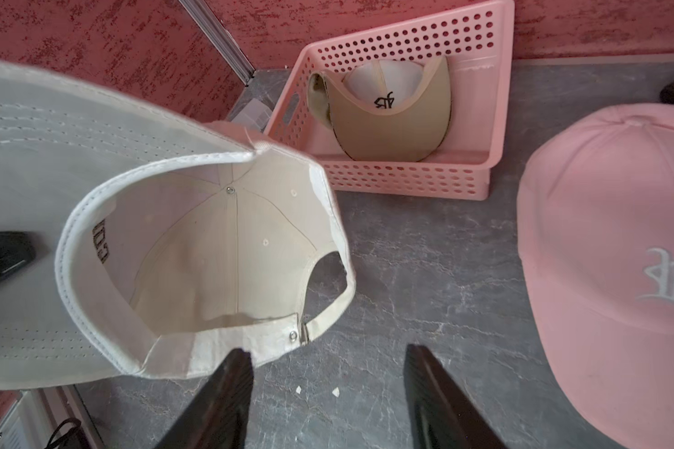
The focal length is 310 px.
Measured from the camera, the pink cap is 22.2 cm away.
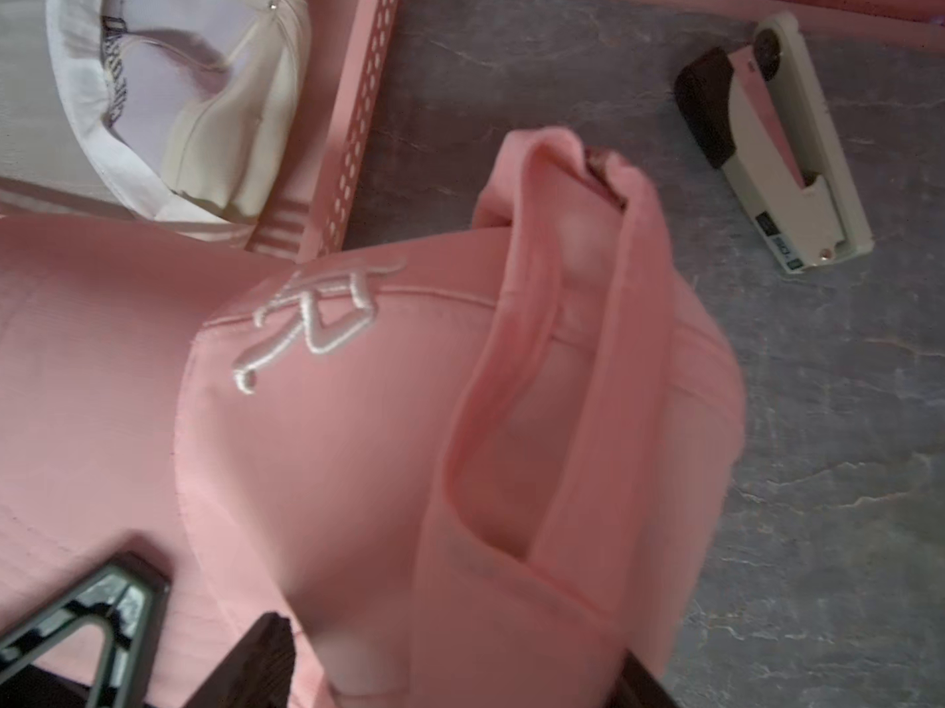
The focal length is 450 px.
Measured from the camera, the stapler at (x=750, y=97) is 28.1 cm away.
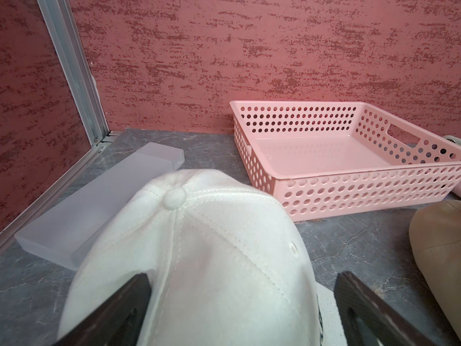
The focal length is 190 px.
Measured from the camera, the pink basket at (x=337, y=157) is 41.0 cm away.
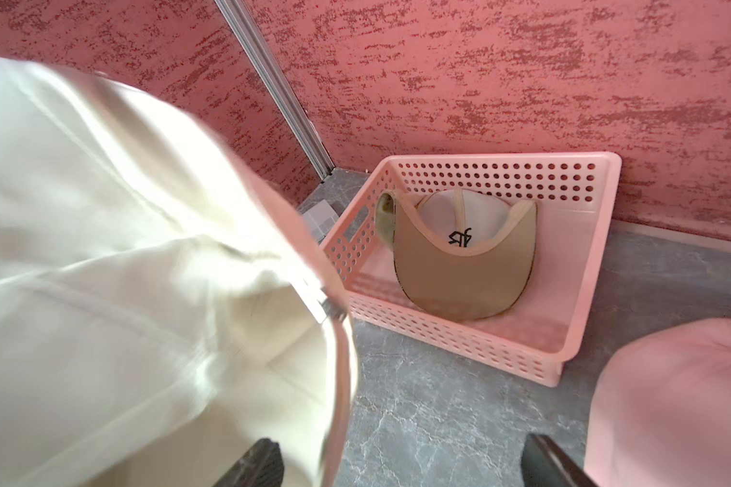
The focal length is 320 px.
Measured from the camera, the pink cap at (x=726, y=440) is 18.4 cm away.
